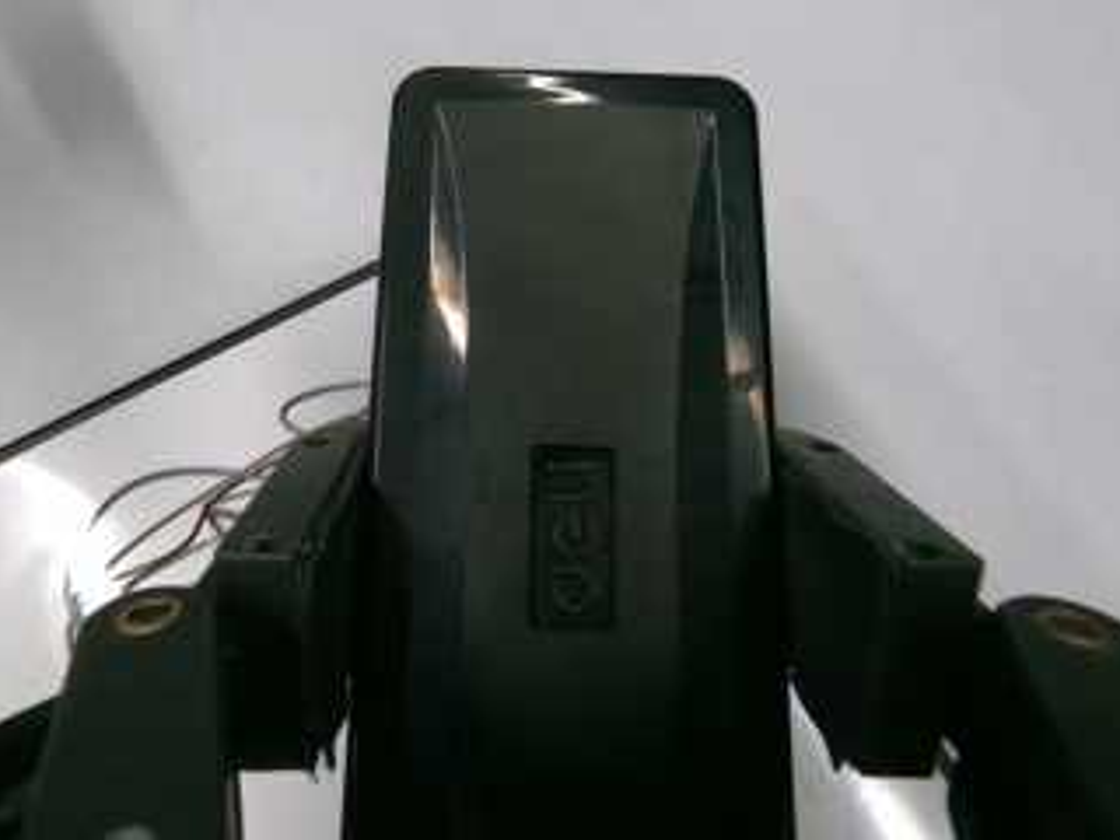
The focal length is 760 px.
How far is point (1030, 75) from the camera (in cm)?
19.7
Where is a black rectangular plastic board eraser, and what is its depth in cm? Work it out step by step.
Position in the image: (565, 460)
Edge pixels: (376, 455), (768, 455)
Apparent span = 768 - 376 = 392 px
True span: about 4.1 cm
Depth = focal length * true span / apparent span = 760 * 4.1 / 392 = 7.9 cm
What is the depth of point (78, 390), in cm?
16.8
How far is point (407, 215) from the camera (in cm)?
8.3
